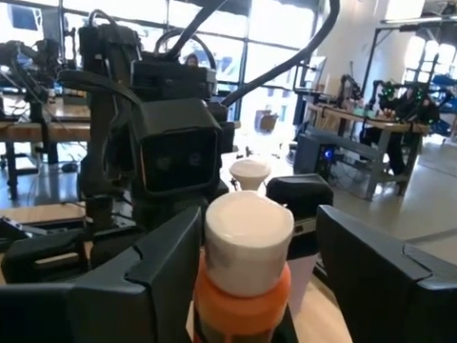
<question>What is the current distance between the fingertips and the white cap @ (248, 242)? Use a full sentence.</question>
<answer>The distance from the fingertips to the white cap @ (248, 242) is 26 mm.</answer>
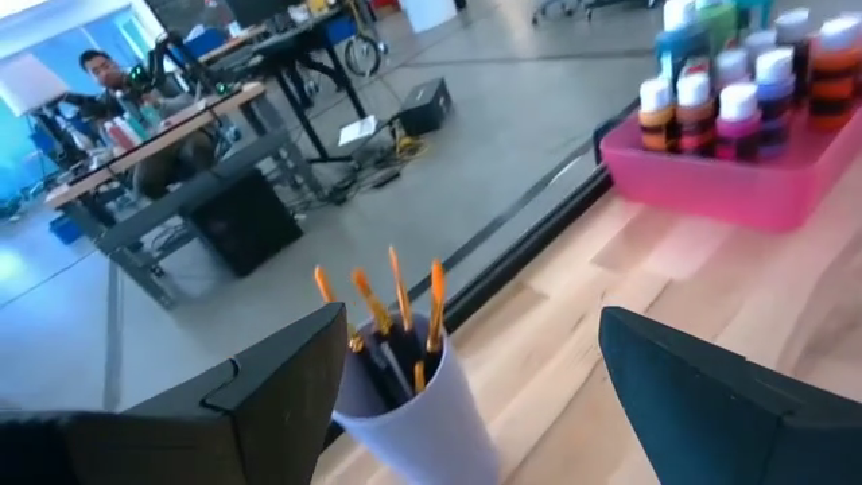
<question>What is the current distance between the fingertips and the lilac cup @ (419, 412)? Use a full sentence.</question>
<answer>The distance from the fingertips to the lilac cup @ (419, 412) is 131 mm.</answer>
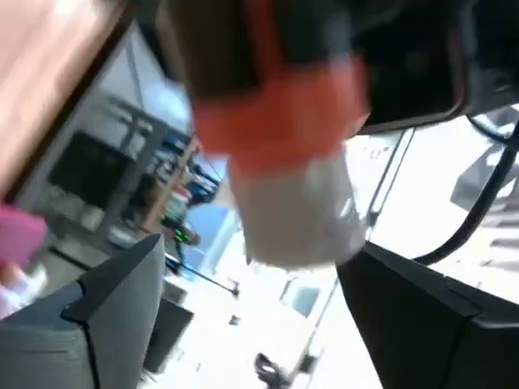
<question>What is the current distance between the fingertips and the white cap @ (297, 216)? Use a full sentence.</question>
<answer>The distance from the fingertips to the white cap @ (297, 216) is 44 mm.</answer>
